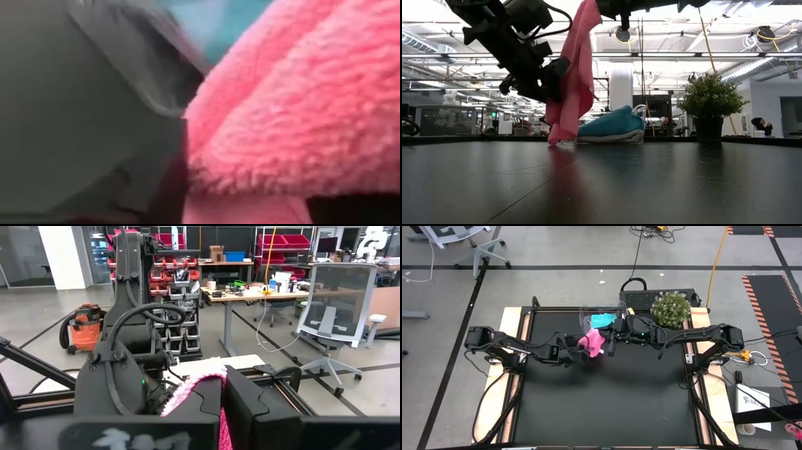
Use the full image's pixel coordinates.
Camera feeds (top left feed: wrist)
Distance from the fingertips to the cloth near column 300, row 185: 3 centimeters.
